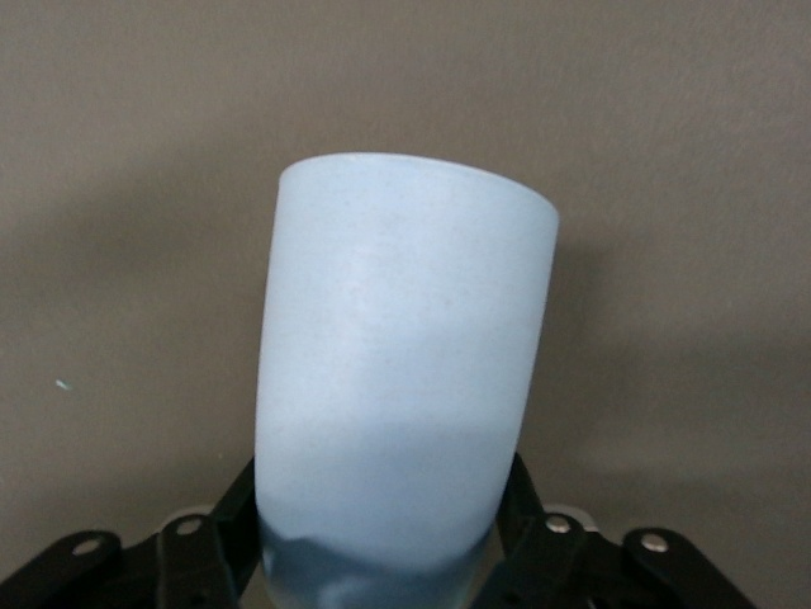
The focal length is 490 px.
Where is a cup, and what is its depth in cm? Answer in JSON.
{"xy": [409, 269], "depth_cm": 10.3}
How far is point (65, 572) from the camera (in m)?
0.096
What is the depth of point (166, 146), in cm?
19.4
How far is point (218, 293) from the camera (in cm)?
19.1
